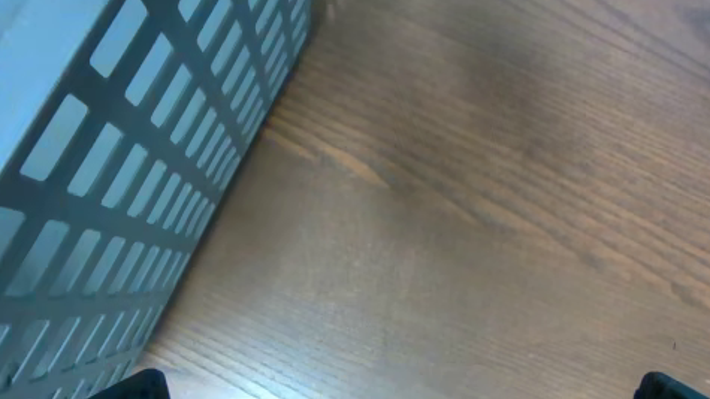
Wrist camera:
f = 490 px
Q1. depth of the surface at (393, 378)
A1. approximately 13.9 inches

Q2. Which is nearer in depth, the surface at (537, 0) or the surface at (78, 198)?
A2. the surface at (78, 198)

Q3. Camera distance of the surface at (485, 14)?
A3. approximately 16.5 inches

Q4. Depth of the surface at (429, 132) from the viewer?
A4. approximately 15.5 inches

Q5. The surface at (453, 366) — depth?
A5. approximately 14.0 inches

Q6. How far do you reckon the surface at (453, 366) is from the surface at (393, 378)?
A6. approximately 1.8 inches

